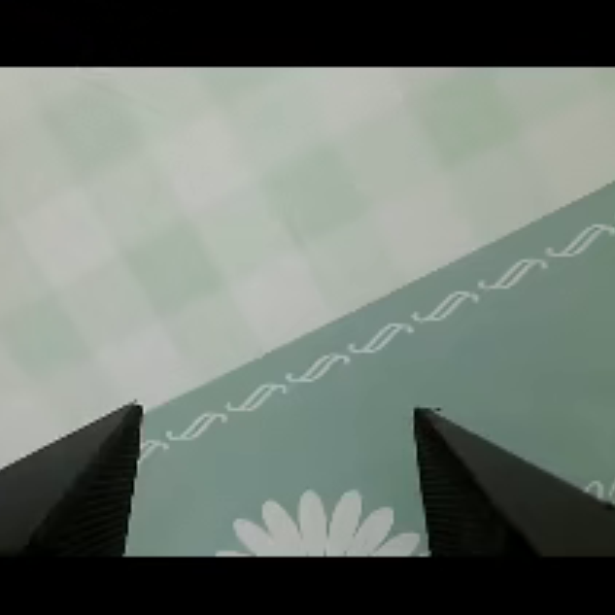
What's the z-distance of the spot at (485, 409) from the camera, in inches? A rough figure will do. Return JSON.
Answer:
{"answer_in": 14}
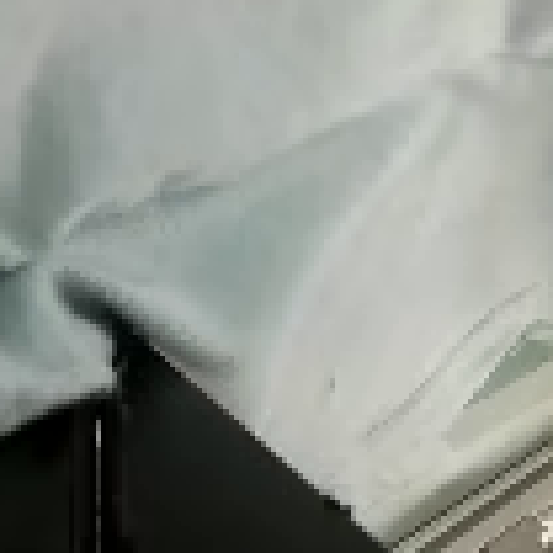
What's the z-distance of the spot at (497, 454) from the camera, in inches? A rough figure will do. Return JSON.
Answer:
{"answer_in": 16}
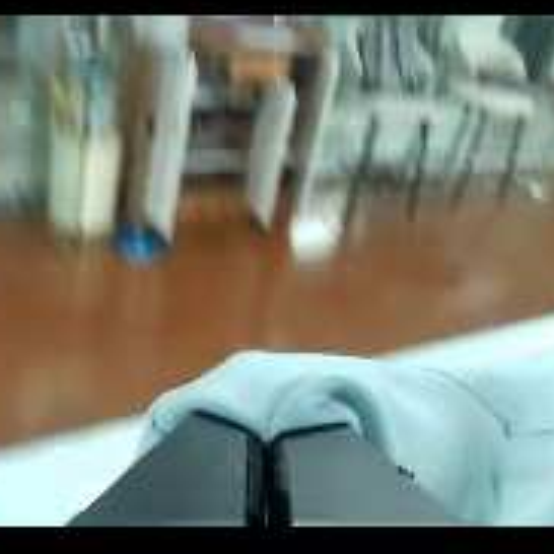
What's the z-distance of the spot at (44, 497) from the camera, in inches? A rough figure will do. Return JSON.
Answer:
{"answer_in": 34}
